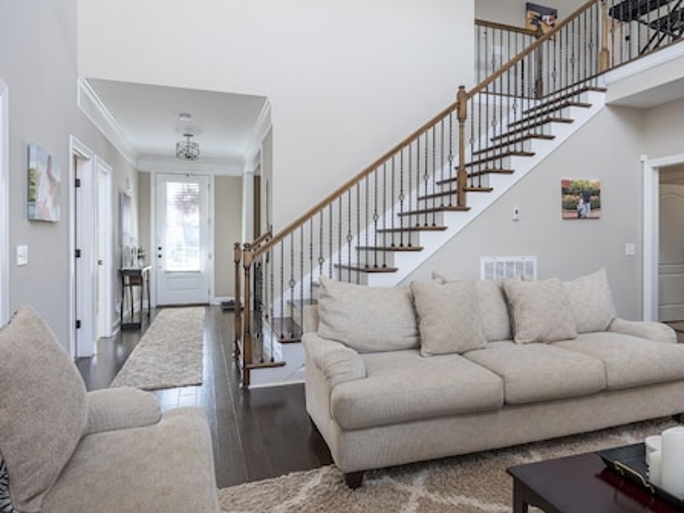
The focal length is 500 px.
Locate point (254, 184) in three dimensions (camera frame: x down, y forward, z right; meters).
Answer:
(-1.21, 8.48, -1.43)

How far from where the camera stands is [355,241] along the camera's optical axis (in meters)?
5.63

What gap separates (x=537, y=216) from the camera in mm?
4995

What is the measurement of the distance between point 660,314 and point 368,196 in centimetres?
441

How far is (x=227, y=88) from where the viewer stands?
17.3 ft

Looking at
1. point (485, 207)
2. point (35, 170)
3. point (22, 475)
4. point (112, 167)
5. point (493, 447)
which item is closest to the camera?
point (22, 475)

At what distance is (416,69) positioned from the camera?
582 cm

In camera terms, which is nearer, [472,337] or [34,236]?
[472,337]

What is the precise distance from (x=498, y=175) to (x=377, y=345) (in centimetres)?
265

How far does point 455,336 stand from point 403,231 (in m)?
2.12

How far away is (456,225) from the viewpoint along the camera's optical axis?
4.73 meters

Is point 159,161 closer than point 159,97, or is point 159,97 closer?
point 159,97

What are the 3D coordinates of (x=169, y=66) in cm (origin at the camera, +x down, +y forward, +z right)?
(-189, 509, -170)

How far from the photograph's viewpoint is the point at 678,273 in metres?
6.58

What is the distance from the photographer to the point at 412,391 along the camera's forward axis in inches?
95.8

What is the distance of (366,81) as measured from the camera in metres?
5.65

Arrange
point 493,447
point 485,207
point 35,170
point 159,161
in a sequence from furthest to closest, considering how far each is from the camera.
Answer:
1. point 159,161
2. point 485,207
3. point 35,170
4. point 493,447

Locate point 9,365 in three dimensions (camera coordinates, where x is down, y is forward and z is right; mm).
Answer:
(297, 1476, -906)

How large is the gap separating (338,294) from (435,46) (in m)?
4.11

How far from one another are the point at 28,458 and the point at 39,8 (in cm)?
351

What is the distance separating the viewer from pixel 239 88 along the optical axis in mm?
5296

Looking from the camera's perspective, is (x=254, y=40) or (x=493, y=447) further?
(x=254, y=40)

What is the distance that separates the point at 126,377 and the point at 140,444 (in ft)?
9.44
